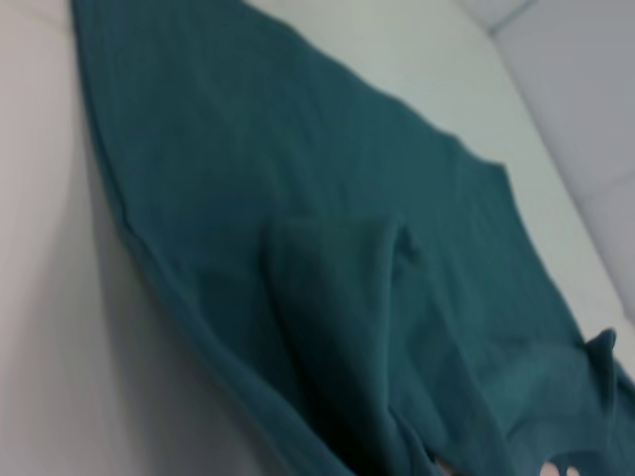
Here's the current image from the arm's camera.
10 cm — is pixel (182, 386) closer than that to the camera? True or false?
False.
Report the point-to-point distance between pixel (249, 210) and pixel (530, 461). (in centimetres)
25.6 cm.
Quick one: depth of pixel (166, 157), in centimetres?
29.2 cm.
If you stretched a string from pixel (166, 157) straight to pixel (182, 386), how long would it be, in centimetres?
11.5 cm.
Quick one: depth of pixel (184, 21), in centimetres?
36.6 cm.
